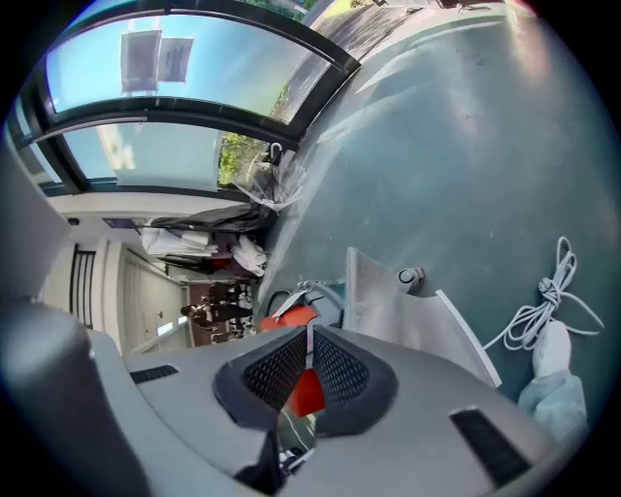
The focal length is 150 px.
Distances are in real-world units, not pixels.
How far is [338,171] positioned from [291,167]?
25.40 inches

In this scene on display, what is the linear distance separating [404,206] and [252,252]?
1.528 m

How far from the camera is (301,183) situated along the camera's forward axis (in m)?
1.018

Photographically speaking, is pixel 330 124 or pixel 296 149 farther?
pixel 296 149

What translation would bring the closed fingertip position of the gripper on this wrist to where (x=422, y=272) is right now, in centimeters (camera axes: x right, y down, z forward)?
(34.1, 0.5, 26.9)

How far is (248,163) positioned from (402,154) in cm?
145.7

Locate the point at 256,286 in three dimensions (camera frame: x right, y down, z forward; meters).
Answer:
(-0.798, 0.504, 2.066)

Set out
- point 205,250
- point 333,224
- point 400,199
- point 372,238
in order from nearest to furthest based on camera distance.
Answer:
point 400,199
point 372,238
point 333,224
point 205,250

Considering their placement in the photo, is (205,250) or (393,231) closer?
(393,231)

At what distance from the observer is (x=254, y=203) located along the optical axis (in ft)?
4.698

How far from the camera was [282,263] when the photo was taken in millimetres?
1256

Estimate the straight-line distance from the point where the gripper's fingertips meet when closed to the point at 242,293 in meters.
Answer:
4.206

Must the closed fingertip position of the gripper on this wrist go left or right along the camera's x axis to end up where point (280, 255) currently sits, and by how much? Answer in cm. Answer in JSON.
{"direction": "left", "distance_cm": 26.0}

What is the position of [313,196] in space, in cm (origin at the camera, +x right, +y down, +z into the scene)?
(1.9, -34.9, 87.8)

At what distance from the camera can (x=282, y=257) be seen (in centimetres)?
125.8

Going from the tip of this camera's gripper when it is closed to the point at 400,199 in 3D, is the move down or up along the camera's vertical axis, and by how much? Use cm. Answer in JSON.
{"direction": "up", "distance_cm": 23.6}

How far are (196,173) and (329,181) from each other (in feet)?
4.586

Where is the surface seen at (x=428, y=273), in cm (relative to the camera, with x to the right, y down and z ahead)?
(35.1, 6.1, 36.9)

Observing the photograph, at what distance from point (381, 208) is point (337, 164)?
0.383 metres

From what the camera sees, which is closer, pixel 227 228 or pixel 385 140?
pixel 385 140

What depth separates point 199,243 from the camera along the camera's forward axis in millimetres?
1261

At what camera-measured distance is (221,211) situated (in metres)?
1.250

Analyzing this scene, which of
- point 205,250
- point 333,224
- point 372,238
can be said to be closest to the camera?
point 372,238

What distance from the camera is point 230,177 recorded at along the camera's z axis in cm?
144.9

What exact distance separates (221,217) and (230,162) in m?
0.603

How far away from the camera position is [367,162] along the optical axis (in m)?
0.550

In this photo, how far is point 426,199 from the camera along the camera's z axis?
37.1 centimetres
